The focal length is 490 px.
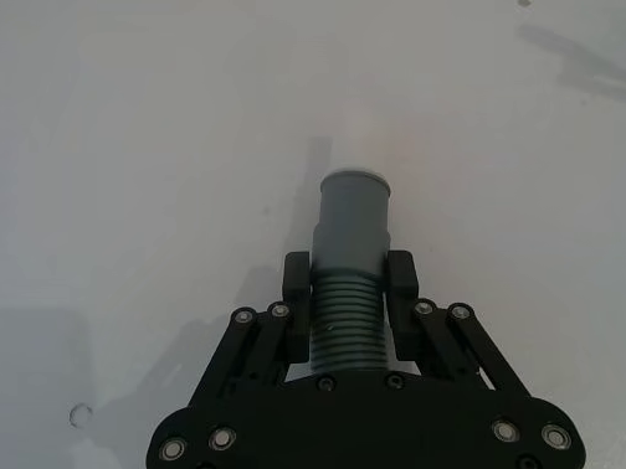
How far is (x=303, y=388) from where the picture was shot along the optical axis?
0.334ft

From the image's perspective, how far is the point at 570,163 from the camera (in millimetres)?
175

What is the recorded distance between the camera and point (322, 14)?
8.46 inches

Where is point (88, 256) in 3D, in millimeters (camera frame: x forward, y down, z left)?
(173, 7, 78)

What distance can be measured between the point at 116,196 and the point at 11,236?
0.123ft

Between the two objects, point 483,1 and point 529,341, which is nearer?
point 529,341

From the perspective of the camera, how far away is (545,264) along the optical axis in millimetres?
157

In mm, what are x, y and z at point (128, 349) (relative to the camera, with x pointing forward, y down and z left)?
(161, 37, 59)

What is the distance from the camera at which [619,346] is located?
14.7cm

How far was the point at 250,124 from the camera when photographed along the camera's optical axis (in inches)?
7.69

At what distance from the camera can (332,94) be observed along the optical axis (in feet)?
0.64

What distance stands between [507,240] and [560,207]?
0.03 meters

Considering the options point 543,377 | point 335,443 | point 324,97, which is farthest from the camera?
point 324,97

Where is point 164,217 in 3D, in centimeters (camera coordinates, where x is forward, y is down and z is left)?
(17.9, -0.6, 5.3)

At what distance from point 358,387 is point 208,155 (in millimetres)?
119

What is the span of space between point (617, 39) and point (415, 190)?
12.9 centimetres

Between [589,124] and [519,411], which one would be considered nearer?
[519,411]

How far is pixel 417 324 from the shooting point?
0.447 feet

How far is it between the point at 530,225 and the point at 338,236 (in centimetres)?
6.8

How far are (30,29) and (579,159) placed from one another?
0.25 meters

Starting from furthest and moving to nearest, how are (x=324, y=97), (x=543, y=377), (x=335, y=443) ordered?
(x=324, y=97), (x=543, y=377), (x=335, y=443)

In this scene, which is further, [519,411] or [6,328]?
[6,328]

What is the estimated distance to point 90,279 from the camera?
0.17 metres
